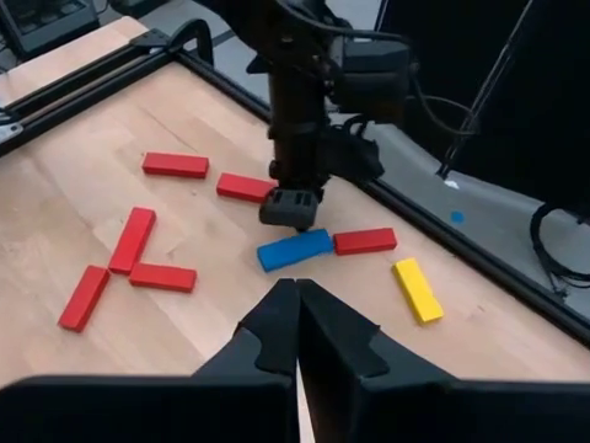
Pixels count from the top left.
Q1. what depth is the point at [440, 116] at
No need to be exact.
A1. about 62in

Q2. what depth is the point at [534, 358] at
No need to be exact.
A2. about 17in

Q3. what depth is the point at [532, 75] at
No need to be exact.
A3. about 50in

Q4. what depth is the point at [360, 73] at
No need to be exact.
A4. about 14in

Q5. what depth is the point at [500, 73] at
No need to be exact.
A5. about 51in

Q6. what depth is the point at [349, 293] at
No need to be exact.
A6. about 19in

